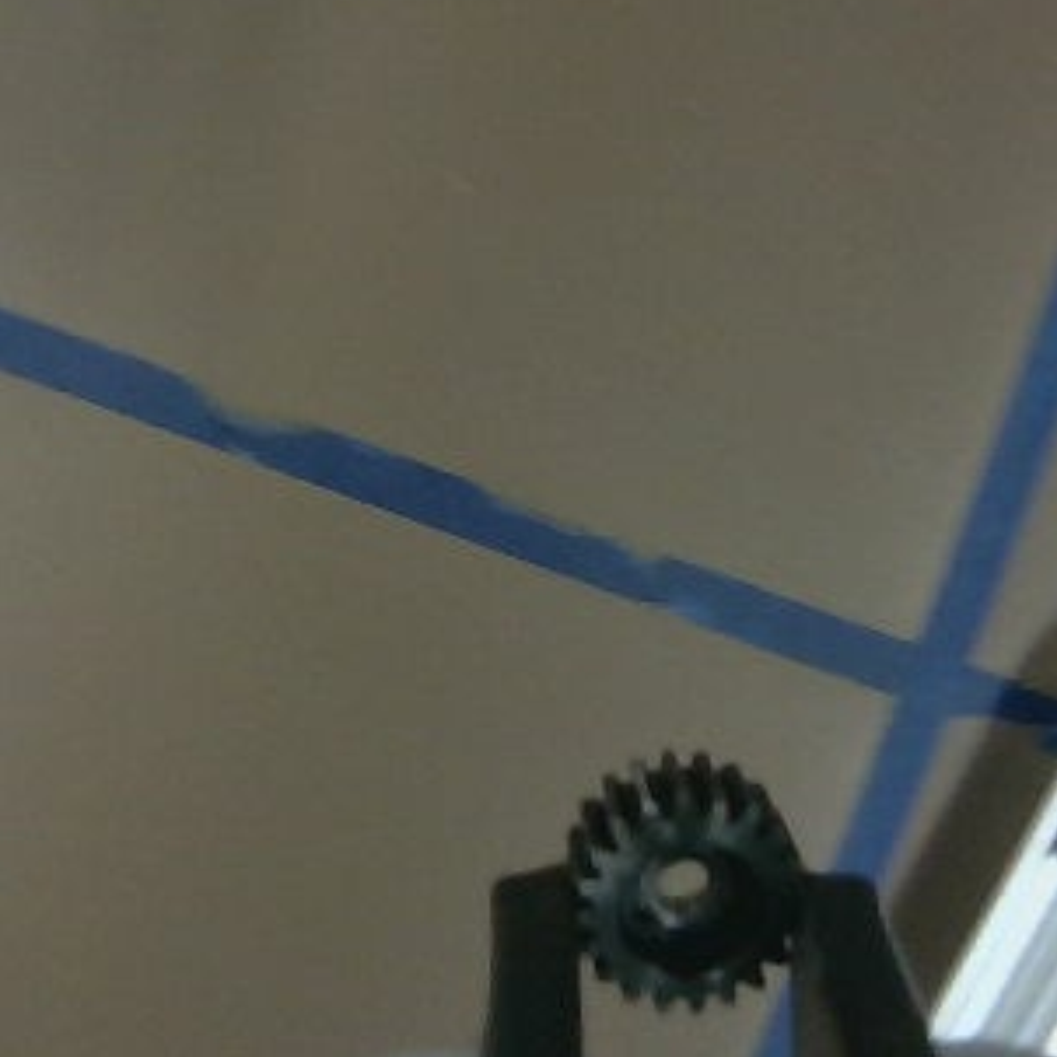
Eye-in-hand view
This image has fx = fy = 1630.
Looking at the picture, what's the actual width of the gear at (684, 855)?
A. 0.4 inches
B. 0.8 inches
B.
